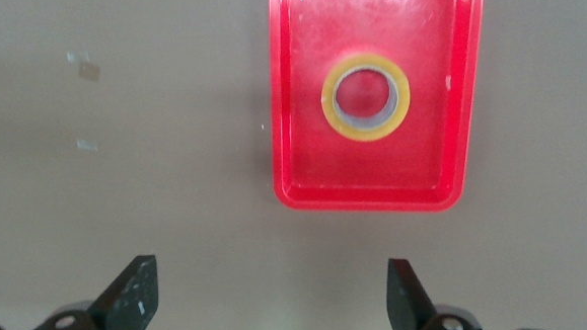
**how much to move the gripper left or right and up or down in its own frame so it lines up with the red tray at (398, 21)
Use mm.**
143 mm right; 154 mm up

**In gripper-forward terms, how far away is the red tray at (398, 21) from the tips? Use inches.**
14.6 in

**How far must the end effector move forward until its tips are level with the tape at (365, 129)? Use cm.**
34.4 cm

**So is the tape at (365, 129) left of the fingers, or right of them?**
Right

